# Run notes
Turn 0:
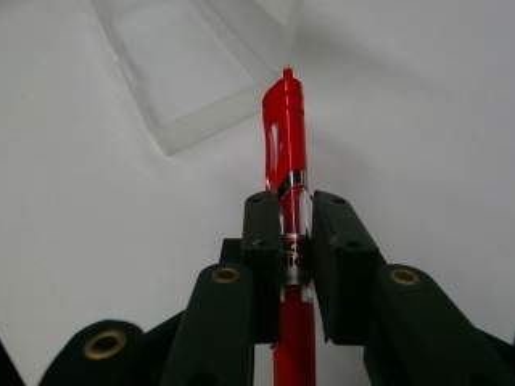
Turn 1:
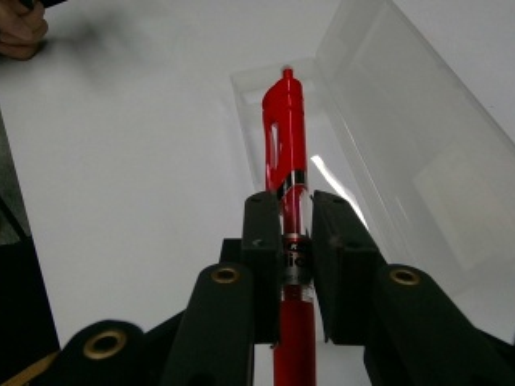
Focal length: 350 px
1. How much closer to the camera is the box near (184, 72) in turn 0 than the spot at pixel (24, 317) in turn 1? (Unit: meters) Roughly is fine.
0.06 m
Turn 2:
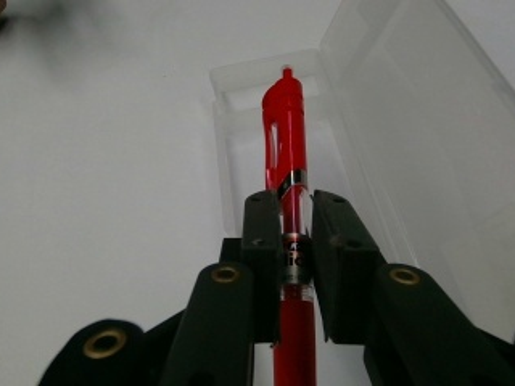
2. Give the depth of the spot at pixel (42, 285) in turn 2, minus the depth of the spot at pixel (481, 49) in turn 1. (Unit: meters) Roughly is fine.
-0.11 m
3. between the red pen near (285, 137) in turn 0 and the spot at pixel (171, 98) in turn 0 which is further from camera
the spot at pixel (171, 98) in turn 0
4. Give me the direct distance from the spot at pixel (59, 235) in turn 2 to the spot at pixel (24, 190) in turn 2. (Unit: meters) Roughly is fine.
0.05 m
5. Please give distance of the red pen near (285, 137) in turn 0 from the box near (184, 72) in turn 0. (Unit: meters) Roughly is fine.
0.15 m
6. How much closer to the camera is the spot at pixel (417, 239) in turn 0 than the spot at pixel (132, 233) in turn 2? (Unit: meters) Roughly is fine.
0.05 m
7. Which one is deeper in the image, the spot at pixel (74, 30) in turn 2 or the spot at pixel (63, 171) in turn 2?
the spot at pixel (74, 30) in turn 2
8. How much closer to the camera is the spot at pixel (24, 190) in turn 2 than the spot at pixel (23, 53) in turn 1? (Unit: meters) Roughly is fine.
0.14 m
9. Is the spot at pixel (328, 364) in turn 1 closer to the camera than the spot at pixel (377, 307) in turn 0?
nope
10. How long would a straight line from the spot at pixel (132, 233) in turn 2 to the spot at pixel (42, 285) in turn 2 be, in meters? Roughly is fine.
0.05 m
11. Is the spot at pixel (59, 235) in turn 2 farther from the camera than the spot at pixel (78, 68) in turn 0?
nope
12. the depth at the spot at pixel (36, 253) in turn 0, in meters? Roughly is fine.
0.17 m
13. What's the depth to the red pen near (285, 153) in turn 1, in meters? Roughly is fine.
0.10 m
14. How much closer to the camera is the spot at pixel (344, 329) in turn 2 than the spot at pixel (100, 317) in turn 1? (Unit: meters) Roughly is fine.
0.13 m
